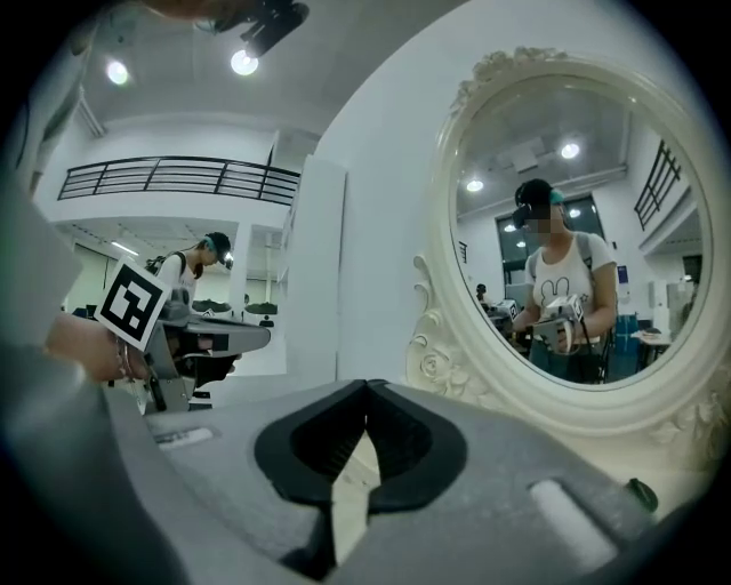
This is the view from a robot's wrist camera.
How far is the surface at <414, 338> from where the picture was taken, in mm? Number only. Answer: 369
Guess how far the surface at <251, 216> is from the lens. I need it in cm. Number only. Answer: 250.8
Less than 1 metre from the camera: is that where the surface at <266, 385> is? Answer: Yes
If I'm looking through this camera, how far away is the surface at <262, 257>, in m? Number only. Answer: 3.284
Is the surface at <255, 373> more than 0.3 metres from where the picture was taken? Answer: Yes
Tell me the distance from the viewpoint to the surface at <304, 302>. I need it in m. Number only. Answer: 0.772
